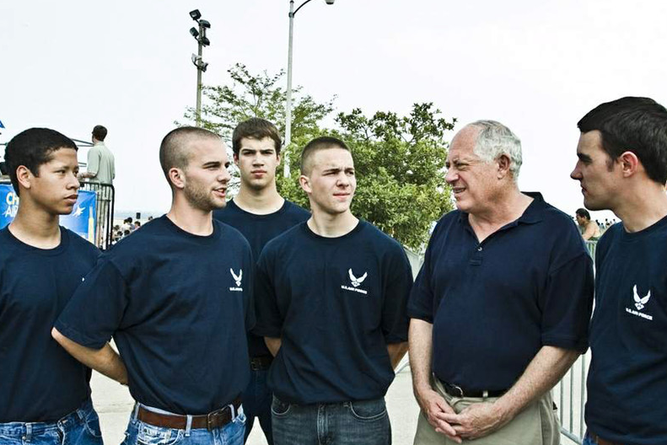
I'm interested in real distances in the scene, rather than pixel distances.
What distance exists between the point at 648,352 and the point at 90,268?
2192 millimetres

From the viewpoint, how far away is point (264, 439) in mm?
5883

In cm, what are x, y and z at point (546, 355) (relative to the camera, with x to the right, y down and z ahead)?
(84, 52, 273)

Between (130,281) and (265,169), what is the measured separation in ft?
4.57

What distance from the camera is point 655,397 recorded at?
2.29 metres

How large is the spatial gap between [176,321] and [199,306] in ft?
0.35

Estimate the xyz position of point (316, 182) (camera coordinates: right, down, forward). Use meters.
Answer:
(-0.08, -0.19, 3.35)

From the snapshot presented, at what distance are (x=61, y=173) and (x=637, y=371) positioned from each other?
2302 millimetres

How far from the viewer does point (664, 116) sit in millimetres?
2417

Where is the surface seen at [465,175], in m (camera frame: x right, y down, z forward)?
(0.54, -0.19, 2.89)

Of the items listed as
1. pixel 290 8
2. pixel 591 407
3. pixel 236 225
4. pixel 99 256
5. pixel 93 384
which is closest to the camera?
pixel 591 407

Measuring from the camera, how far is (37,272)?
2.76 m

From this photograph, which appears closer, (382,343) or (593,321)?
(593,321)

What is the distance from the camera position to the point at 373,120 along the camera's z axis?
79.3 feet

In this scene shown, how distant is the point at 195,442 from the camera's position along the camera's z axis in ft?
9.06

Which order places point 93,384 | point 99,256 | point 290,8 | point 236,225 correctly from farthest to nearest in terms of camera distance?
point 290,8 > point 93,384 > point 236,225 > point 99,256

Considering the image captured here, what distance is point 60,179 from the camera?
2.86 meters

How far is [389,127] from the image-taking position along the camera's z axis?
2375 centimetres

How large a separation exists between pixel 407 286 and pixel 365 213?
12709mm

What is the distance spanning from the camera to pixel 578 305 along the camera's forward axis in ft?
9.02

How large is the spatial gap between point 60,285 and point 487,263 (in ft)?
5.65

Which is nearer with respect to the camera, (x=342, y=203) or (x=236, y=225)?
(x=342, y=203)

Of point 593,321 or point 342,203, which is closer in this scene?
point 593,321
